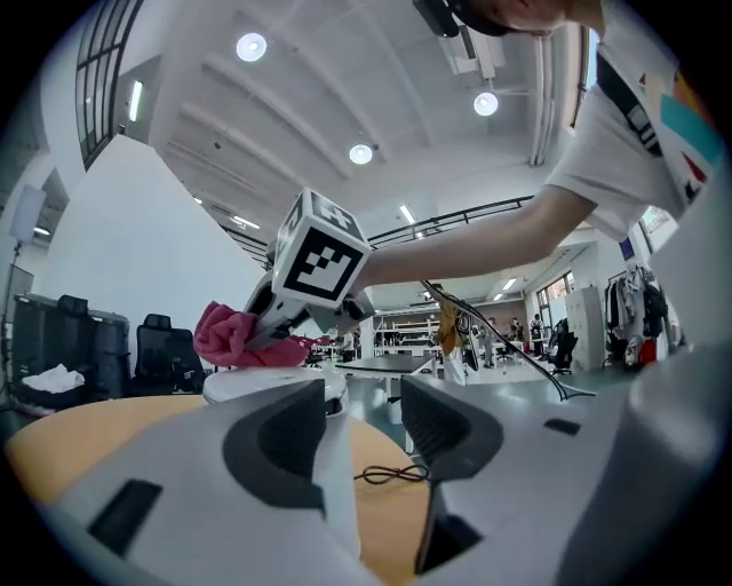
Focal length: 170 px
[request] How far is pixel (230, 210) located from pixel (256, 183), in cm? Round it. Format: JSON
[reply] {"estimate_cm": 181}
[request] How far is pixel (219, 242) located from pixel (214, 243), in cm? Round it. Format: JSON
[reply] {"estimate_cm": 9}
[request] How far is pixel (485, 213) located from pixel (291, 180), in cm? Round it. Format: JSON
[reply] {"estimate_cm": 618}
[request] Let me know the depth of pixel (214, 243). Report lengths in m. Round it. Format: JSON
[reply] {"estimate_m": 2.24}
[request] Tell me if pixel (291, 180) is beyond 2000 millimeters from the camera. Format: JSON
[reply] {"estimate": true}
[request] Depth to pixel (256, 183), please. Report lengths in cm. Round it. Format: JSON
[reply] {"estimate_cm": 501}
